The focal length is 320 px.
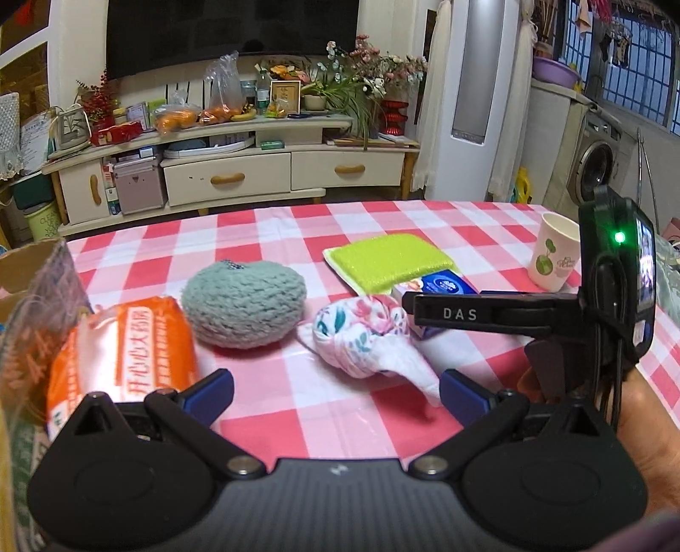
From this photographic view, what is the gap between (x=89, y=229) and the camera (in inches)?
39.81

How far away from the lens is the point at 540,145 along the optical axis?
4.418 ft

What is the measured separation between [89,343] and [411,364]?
174 millimetres

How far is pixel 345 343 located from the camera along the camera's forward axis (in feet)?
0.61

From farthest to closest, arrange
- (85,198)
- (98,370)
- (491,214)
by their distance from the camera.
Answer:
(85,198), (491,214), (98,370)

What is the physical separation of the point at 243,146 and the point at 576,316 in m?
1.22

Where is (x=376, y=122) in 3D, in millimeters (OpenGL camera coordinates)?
(169, 775, -1246)

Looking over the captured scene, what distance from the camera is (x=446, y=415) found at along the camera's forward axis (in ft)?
0.62

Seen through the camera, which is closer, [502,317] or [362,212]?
[502,317]

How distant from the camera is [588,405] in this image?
0.216ft

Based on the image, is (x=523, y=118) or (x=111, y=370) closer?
(x=111, y=370)

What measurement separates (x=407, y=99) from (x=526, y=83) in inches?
23.22

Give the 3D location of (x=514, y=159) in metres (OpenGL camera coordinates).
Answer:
(0.802, 0.627, -1.183)

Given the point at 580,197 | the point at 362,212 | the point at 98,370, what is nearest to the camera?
the point at 98,370

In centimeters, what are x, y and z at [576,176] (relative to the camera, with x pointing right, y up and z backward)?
(127.7, 65.3, -125.0)

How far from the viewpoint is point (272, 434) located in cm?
17.3

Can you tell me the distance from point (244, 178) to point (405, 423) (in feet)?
3.76

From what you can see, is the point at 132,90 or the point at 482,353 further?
the point at 132,90

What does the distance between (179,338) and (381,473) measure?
0.14 meters

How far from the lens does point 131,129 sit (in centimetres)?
87.0

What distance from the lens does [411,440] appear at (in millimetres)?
176

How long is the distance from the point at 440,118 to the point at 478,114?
0.17 m

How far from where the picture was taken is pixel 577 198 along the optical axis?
52.97 inches
